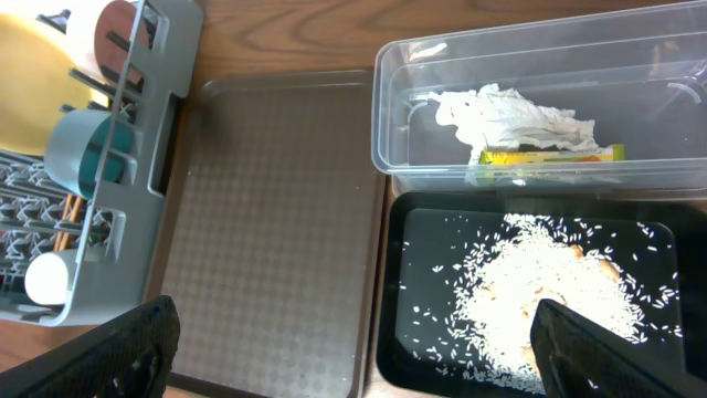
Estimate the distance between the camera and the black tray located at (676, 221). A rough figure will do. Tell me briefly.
Roughly 32 cm.
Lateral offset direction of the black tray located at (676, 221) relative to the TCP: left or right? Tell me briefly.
Confirmed: right.
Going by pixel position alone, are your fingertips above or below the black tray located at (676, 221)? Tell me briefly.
The fingertips appear below the black tray located at (676, 221) in the picture.
